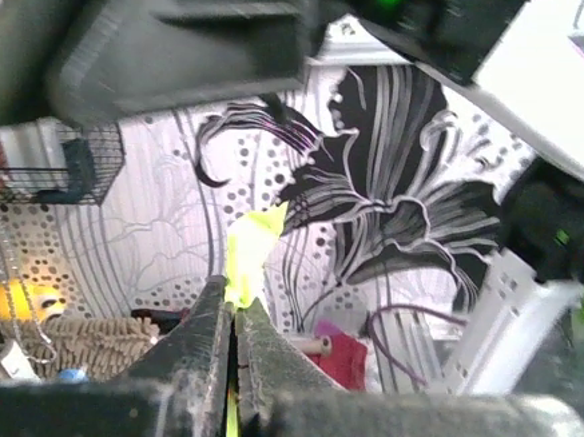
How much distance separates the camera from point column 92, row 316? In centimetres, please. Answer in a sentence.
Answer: From the viewpoint of this photo, point column 92, row 316 is 93.9 centimetres away.
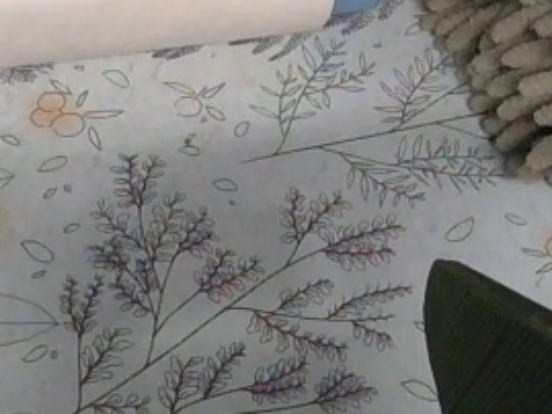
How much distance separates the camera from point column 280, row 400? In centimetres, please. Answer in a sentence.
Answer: From the viewpoint of this photo, point column 280, row 400 is 20.3 centimetres away.
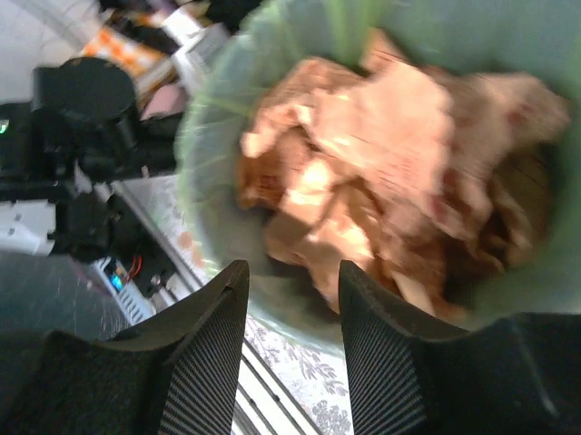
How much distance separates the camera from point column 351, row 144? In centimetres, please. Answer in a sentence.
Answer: From the viewpoint of this photo, point column 351, row 144 is 20.1 centimetres away.
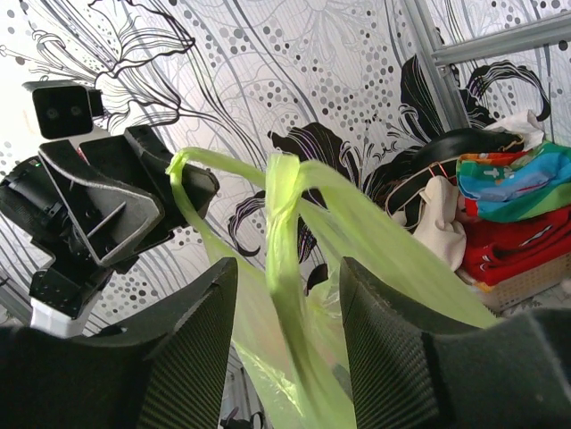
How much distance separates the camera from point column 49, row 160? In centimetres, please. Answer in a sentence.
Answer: From the viewpoint of this photo, point column 49, row 160 is 22.3 centimetres away.
